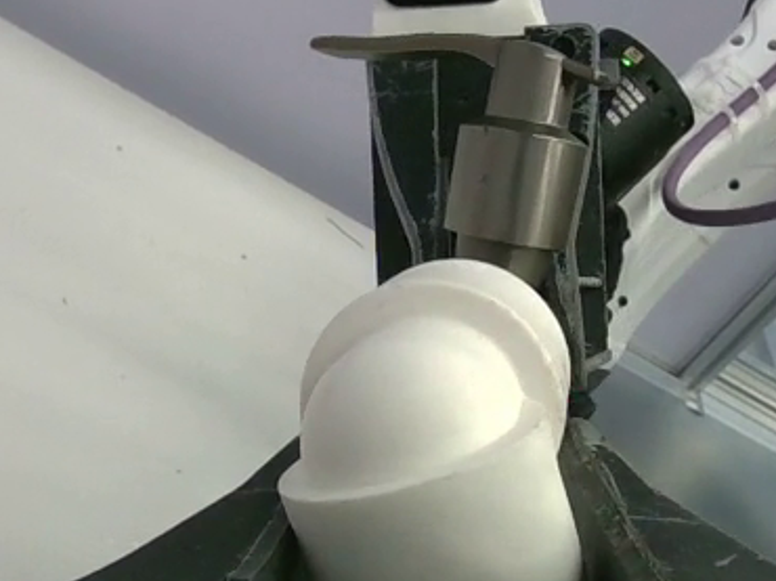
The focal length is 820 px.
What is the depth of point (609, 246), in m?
0.393
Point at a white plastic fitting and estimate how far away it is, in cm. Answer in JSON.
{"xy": [424, 498], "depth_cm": 9.3}
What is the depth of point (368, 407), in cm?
10.0
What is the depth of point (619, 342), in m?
0.563
